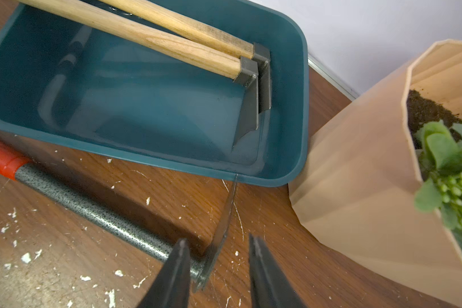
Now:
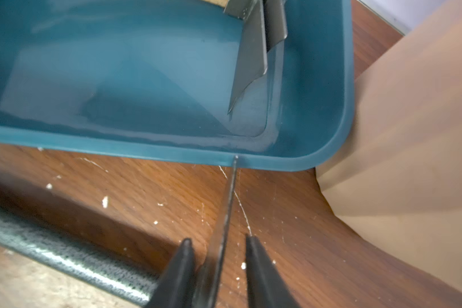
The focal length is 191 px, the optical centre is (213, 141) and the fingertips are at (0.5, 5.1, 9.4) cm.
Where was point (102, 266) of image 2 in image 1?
[148, 238]
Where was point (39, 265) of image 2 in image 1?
[107, 234]
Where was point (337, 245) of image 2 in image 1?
[301, 245]
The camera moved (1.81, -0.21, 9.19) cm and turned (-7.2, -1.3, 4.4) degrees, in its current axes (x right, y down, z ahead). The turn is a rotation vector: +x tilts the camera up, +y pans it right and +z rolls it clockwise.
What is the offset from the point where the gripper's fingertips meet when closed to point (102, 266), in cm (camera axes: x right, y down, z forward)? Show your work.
Match in image 1: (148, 238)
Lens distortion: small
Corrected for the turn = (148, 238) rotated by (7.2, 1.3, -4.4) degrees = (162, 213)
Parallax in x = 162 − 102 = 60 px
Pixels from centre = 162 − 213 = -51 px
Depth = (focal length × move right − pixels from centre × move ahead) / parallax = (191 × 1.81 − (-51) × 9.19) / 60 = (345.71 − (-468.69)) / 60 = 814.4 / 60 = 13.6 cm
Right of the camera ≈ -8.0 cm
Down from the camera ≈ 8.3 cm
From the fingertips = (right, down, depth) − fingertips = (-8.0, 8.3, 13.6) − (0.5, 5.1, 9.4) = (-8.5, 3.2, 4.2) cm
Would the fingertips close on that exact spot? no
